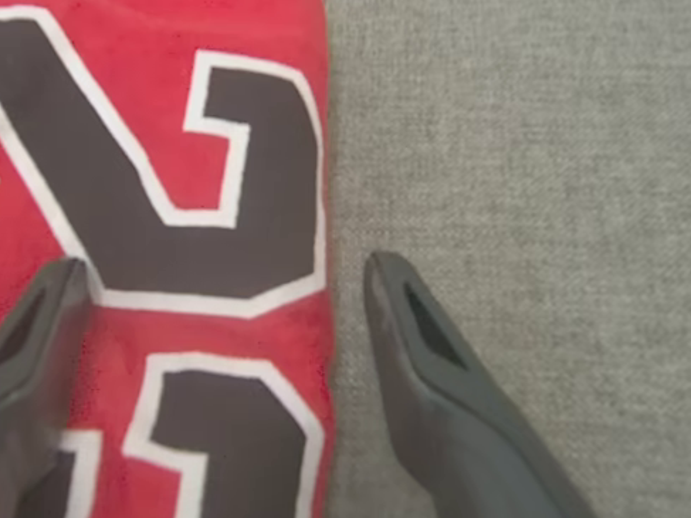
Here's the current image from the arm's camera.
point (620,356) distance from lens: 10.8 centimeters
Distance (point (629,284), point (77,513)): 8.8 centimeters
point (178,461)-to-point (629,284) depth gap: 3.4 centimeters
nearer item, point (541,298) vs point (240,440): point (240,440)
distance from camera to point (410,338): 9.0 centimeters
